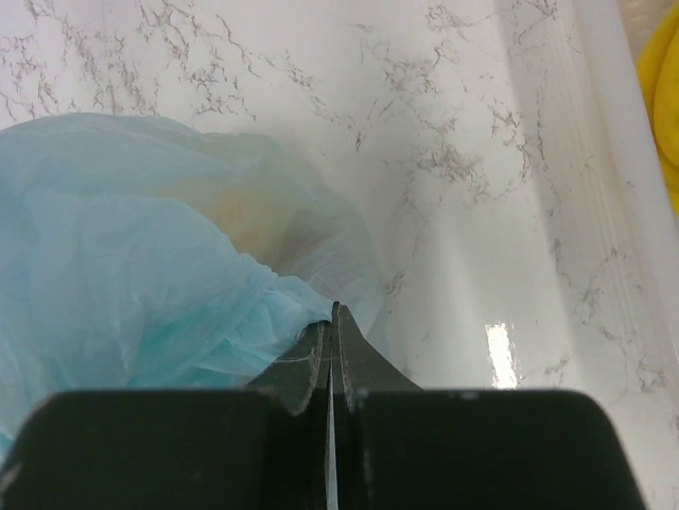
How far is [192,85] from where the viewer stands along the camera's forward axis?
0.33 metres

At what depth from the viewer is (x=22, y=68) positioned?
0.39 meters

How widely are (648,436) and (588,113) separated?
193 millimetres

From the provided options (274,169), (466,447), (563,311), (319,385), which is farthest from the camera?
(274,169)

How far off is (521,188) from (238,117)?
21.2cm

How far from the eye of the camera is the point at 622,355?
24.0 cm

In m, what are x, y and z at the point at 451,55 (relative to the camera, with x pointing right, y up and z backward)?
(0.077, 0.136, -0.279)

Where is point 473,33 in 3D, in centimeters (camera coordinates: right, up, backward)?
(9.2, 14.9, -27.6)

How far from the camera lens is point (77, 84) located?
367mm

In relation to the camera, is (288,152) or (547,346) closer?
(547,346)

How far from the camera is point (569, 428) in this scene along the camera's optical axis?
32 mm

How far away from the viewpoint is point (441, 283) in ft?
0.89

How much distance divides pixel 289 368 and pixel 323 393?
14mm

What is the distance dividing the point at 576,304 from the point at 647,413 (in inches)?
2.79

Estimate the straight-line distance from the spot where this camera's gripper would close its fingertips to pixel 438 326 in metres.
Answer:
0.14

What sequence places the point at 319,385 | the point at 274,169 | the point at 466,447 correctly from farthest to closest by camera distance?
1. the point at 274,169
2. the point at 319,385
3. the point at 466,447

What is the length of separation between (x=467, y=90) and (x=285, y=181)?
137mm

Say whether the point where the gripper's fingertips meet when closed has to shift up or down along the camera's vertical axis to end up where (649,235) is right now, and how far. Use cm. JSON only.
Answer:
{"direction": "up", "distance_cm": 2.8}

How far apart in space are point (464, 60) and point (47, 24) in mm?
380

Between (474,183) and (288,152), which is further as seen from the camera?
(288,152)

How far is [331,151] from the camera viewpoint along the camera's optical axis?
0.976ft

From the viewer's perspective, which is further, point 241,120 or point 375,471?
point 241,120

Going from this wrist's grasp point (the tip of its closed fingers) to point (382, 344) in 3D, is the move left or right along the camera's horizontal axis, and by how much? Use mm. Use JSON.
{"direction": "right", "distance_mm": 32}

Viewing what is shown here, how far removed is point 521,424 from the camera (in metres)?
0.03

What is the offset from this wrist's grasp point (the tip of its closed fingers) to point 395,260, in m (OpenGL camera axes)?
(0.041, 0.017, -0.131)

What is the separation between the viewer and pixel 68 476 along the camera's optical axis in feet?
0.10

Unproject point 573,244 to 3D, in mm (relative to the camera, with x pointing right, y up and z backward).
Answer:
(144, 7, -251)
